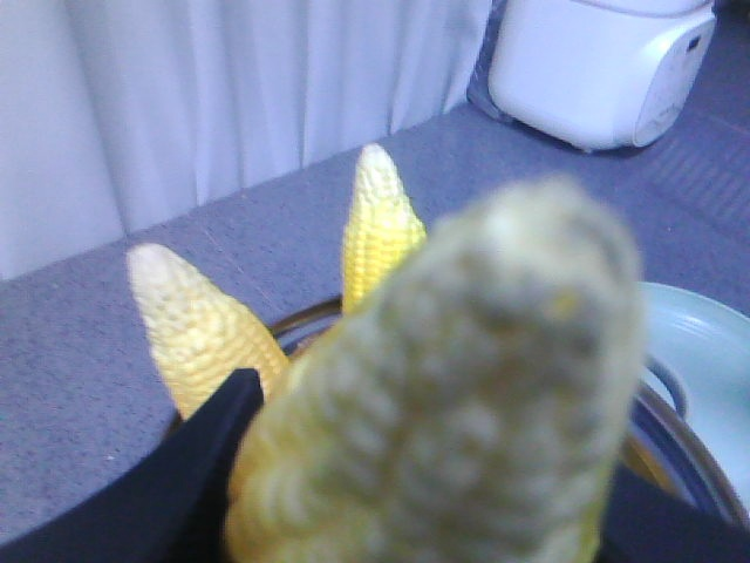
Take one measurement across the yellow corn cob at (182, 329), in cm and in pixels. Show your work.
Actual size ≈ 3.2 cm
Endpoints: (150, 345), (239, 302)
Size in the image = √((239 - 150)² + (345 - 302)²) = 99 px
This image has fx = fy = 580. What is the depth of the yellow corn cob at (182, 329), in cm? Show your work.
Depth = focal length × actual size / size in the image = 580 × 3.2 / 99 = 18.7 cm
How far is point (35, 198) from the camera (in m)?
0.438
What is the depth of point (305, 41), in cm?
53.4
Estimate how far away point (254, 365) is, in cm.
20.2
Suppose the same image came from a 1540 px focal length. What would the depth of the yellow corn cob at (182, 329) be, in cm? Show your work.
Depth = focal length × actual size / size in the image = 1540 × 3.2 / 99 = 49.8 cm
